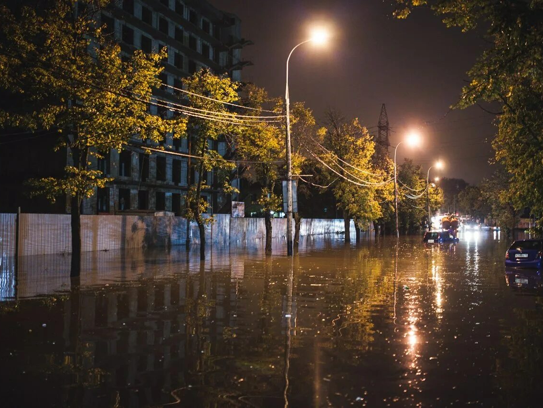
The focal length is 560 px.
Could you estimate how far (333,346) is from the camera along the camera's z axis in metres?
8.48

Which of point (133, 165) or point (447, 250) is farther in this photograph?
point (133, 165)

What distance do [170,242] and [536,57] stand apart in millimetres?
33318

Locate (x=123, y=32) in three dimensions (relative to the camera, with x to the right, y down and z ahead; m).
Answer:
(-13.68, -15.81, 51.92)

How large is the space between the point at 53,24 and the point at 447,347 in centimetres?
1498

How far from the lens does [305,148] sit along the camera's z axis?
1464 inches

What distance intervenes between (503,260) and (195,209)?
53.0 feet

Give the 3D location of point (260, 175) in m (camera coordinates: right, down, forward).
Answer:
(-0.73, -1.82, 35.56)

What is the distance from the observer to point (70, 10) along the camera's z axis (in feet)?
59.8

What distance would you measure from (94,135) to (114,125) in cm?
72

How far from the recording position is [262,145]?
107 ft

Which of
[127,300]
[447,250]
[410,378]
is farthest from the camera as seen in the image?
[447,250]

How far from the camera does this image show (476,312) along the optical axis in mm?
11988

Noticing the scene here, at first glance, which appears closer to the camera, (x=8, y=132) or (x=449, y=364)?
(x=449, y=364)

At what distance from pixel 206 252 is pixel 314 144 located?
1176 cm

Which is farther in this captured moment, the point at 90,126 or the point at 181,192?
the point at 181,192

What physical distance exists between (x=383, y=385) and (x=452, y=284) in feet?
38.8

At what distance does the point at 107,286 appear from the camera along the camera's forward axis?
16.0 meters

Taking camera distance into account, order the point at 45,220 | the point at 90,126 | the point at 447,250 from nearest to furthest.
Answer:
the point at 90,126, the point at 45,220, the point at 447,250

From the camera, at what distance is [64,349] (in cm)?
820

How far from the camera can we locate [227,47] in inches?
2707

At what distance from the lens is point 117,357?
7769 millimetres

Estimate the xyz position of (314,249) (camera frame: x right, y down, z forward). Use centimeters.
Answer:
(298, 311, 3816)
